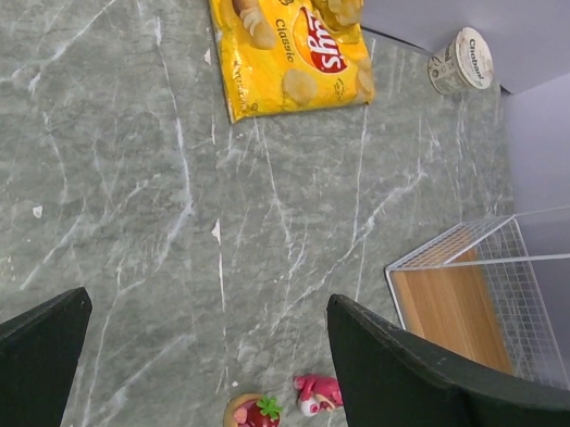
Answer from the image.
width of the small white cup at (461, 66)	94 mm
measured depth of the small white cup at (461, 66)	622 mm
sensor-to-yellow chip bag distance	499 mm
